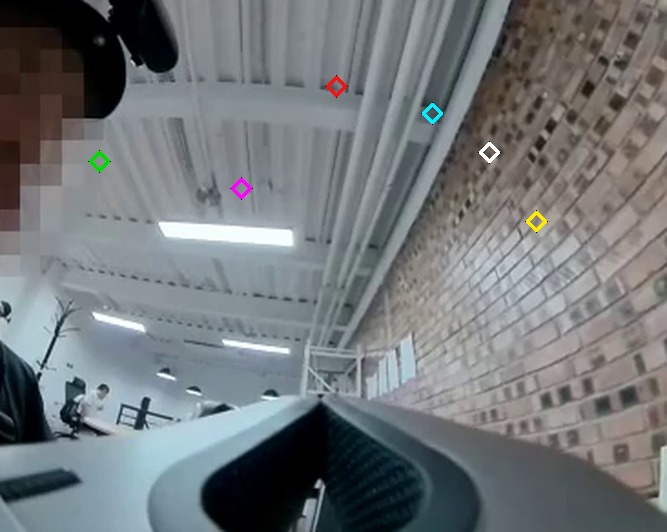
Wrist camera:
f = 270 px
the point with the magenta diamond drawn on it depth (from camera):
2.52 m.
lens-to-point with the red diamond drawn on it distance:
1.75 m.
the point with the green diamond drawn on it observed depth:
2.17 m.
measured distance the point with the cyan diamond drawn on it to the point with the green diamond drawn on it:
3.15 m.
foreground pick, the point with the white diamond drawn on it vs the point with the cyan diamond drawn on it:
The point with the white diamond drawn on it.
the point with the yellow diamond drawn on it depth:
0.80 m.
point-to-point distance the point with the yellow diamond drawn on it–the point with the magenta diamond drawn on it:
2.41 m.
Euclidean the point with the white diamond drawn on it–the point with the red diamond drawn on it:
1.23 m.
